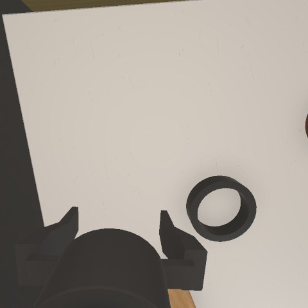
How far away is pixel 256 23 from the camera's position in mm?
272

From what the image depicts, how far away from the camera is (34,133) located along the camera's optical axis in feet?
0.907

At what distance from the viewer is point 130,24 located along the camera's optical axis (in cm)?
25.8

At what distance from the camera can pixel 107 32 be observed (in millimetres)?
257

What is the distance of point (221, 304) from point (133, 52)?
443mm

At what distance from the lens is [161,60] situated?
0.271 m

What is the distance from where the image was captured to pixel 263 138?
308 millimetres

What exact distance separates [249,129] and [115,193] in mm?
221

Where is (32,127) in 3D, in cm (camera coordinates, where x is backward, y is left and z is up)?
(-27.4, 17.3, 3.7)

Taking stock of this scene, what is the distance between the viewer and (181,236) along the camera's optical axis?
0.132 meters

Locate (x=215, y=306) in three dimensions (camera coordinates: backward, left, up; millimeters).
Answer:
(-370, -110, -274)

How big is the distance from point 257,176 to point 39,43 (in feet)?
1.188

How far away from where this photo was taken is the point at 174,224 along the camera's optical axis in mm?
327

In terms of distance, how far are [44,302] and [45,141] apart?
0.253 meters

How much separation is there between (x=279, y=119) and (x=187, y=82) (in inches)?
5.70

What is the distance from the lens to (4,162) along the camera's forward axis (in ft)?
3.487

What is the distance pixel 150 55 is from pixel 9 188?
3.988 feet

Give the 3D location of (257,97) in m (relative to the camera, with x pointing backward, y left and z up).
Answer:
(-0.294, -0.145, 0.079)
